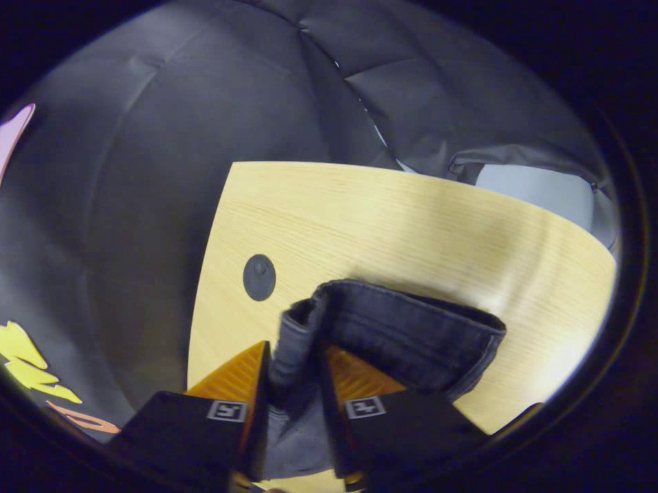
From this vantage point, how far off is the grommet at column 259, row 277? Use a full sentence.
Relative to the camera, the grommet at column 259, row 277 sits at a depth of 0.243 meters.
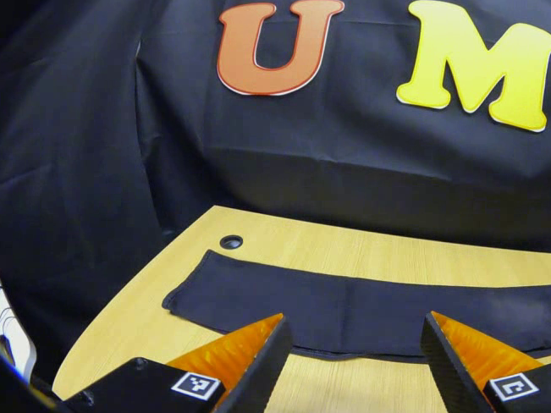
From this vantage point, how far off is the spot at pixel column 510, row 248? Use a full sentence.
Relative to the camera, the spot at pixel column 510, row 248 sits at a depth of 0.497 meters.
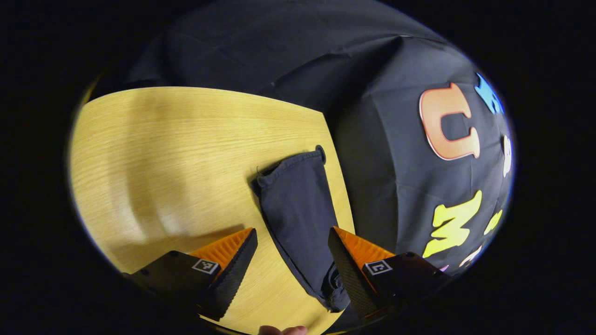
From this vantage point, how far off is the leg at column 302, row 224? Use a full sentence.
Relative to the camera, the leg at column 302, row 224 sits at a depth of 0.213 meters.
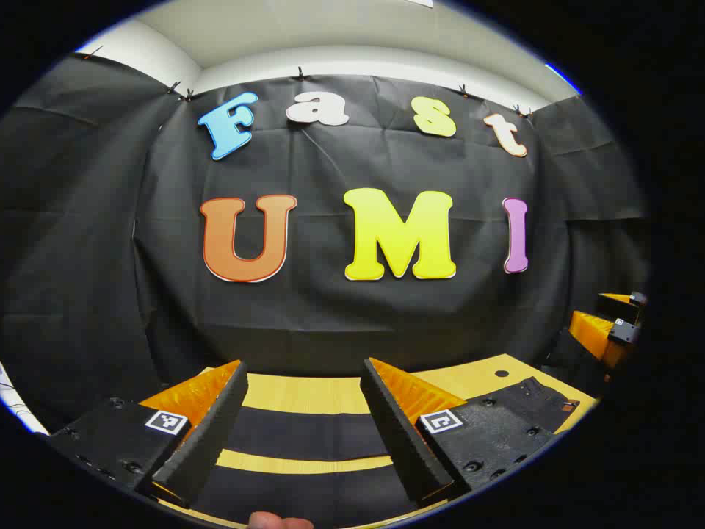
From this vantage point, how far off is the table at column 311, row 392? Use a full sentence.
Relative to the camera, the table at column 311, row 392 sits at a depth of 0.520 meters.
